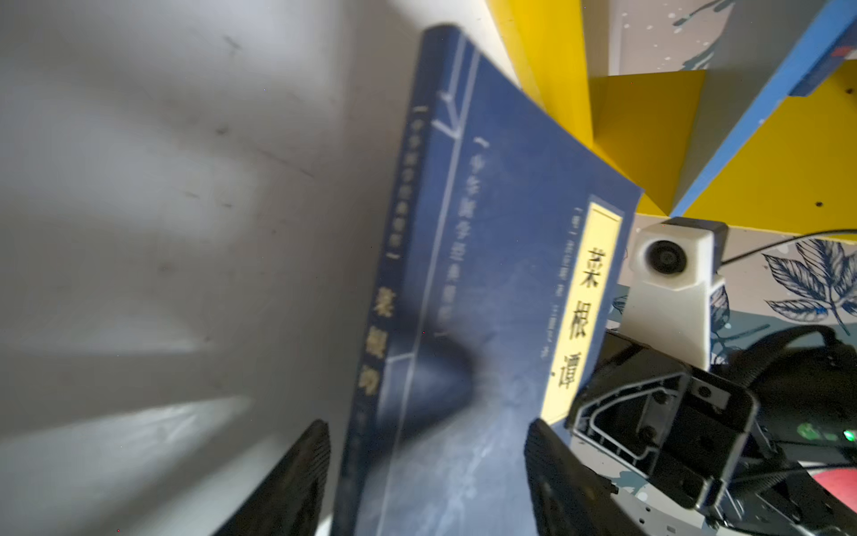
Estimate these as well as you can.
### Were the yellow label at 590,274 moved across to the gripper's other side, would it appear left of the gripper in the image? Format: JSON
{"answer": "yes"}

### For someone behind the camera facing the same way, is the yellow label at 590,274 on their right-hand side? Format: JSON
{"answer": "yes"}

